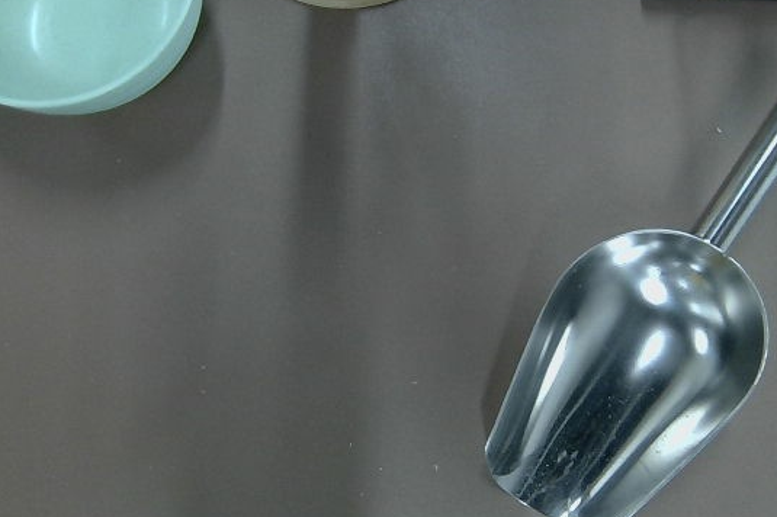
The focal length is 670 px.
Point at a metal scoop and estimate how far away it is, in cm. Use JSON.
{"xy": [644, 355], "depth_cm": 31.1}
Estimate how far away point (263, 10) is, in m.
0.355
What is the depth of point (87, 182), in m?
0.345
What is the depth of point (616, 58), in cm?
35.1
